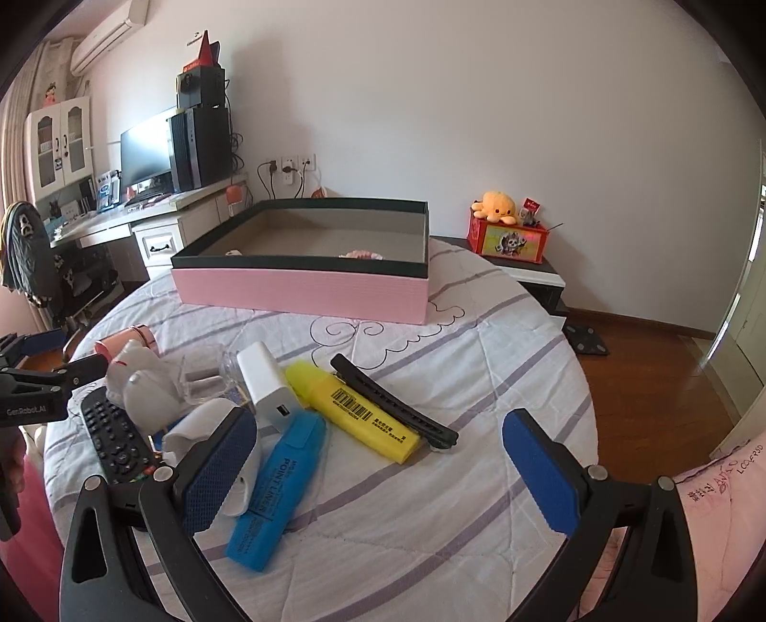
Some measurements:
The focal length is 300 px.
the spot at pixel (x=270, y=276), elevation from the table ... 37 mm.
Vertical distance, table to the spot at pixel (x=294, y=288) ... 26 mm.
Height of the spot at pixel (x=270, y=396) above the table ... 29 mm.
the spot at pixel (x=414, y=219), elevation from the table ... 28 mm.
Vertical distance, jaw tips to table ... 50 mm.
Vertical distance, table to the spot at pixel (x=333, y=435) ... 0 mm.
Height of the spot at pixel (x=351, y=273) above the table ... 44 mm.
